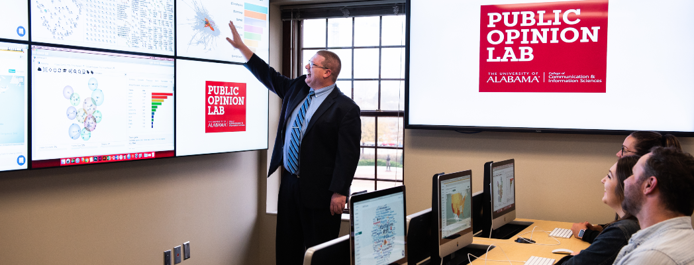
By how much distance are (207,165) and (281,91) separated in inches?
30.9

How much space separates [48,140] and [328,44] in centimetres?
228

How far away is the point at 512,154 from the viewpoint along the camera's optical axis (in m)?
3.49

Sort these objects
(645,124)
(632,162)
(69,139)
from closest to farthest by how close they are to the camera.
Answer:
(632,162) < (69,139) < (645,124)

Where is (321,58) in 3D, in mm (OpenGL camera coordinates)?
(-154, 445, -2941)

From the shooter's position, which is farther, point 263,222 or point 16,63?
point 263,222

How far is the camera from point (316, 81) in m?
2.97

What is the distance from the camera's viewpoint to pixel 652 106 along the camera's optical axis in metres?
3.13

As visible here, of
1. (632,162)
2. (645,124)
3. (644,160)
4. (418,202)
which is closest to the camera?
(644,160)

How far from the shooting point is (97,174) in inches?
105

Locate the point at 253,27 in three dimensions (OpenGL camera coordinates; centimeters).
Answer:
(-68, 76, -354)

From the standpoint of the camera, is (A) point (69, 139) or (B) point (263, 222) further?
(B) point (263, 222)

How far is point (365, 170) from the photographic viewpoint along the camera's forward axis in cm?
403

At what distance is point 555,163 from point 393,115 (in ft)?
4.09

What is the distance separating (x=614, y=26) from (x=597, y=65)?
26 cm

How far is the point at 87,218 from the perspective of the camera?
2625mm

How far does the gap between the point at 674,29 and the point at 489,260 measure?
2009mm

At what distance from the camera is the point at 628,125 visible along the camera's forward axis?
318cm

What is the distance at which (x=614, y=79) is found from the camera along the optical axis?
3193 mm

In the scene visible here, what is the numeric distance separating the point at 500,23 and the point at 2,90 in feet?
9.64

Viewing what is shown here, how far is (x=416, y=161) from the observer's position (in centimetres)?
372

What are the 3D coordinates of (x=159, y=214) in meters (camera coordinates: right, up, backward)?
(-1.18, -0.52, -3.06)
